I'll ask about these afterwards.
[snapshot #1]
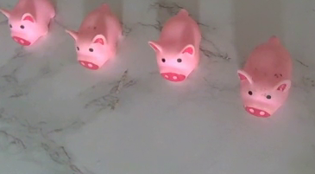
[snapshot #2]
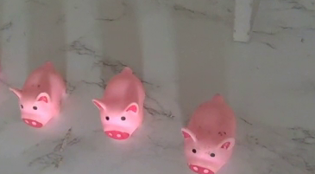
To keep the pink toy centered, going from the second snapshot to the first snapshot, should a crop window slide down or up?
up
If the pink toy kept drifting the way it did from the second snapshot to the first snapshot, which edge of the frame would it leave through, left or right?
right
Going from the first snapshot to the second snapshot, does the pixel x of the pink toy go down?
yes
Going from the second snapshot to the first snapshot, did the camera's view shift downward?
yes
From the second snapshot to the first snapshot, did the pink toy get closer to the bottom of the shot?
no
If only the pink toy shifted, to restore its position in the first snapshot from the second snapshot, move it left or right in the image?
right
